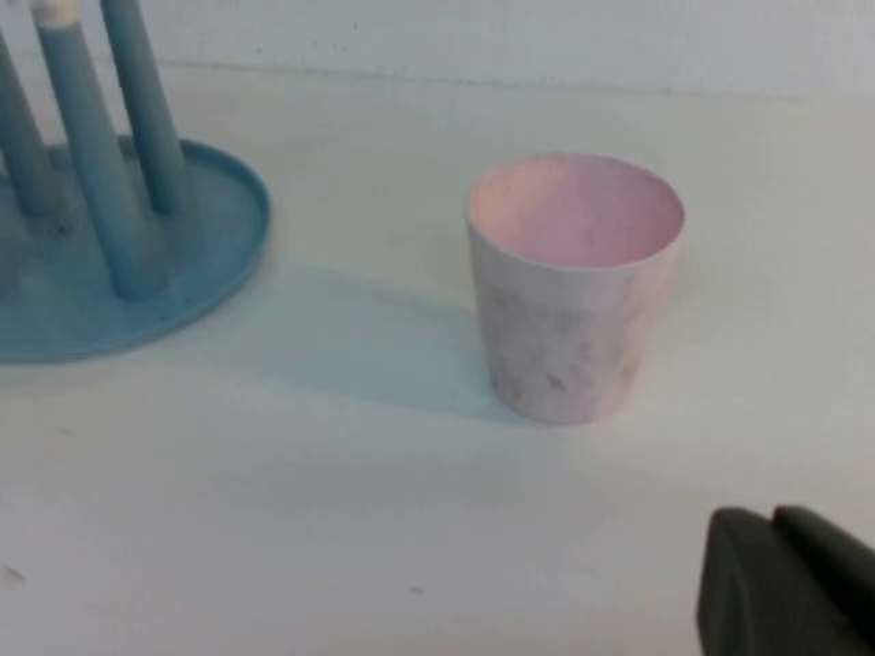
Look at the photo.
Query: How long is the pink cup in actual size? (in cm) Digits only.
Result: 10.7
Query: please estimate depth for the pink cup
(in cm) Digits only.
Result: 33.9
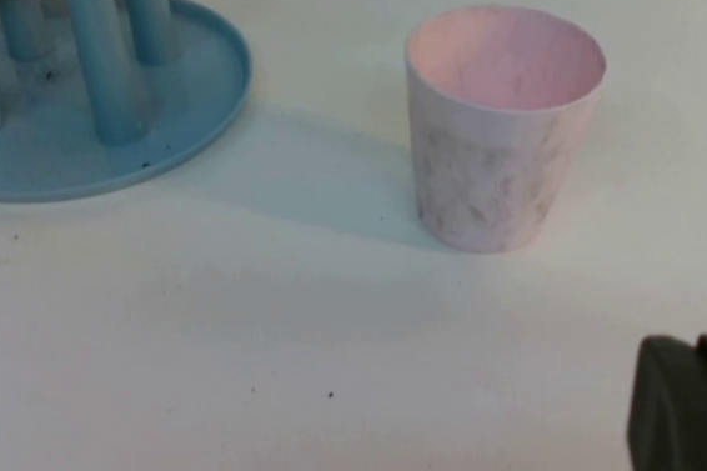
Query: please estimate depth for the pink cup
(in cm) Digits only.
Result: 33.7
